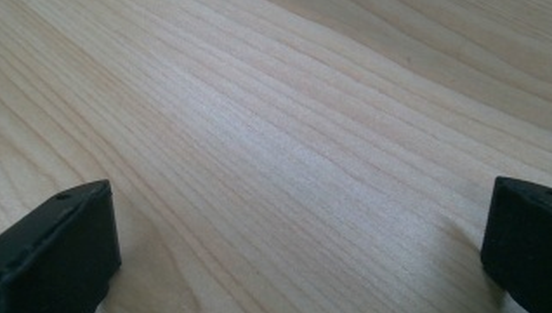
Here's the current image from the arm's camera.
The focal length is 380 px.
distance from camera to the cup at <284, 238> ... cup not found
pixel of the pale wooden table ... <290, 101>
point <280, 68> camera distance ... 13 centimetres
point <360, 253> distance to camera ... 10 centimetres
